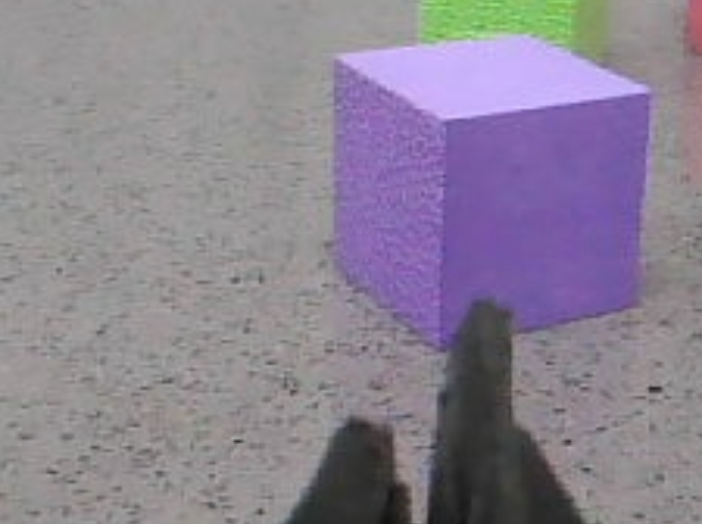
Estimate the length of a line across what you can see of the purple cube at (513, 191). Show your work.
Physical size ≈ 8.2 cm
Endpoints: (335, 191), (644, 191)
Apparent size = 644 − 335 = 309 px
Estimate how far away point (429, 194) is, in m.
0.363
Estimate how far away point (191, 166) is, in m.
0.495
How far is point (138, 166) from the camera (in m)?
0.493
